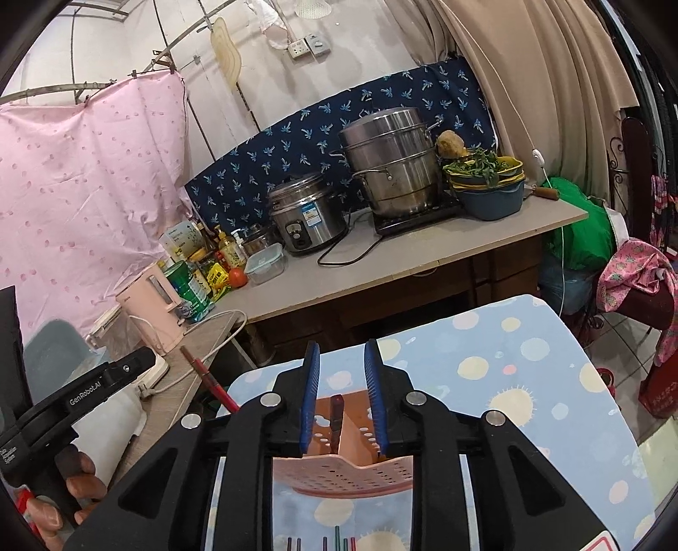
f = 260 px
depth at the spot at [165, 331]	660 mm
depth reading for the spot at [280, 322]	855 mm
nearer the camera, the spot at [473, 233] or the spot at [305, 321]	the spot at [473, 233]
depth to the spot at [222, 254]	1052 mm
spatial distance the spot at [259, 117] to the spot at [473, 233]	1064 mm
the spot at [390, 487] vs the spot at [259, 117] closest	the spot at [390, 487]
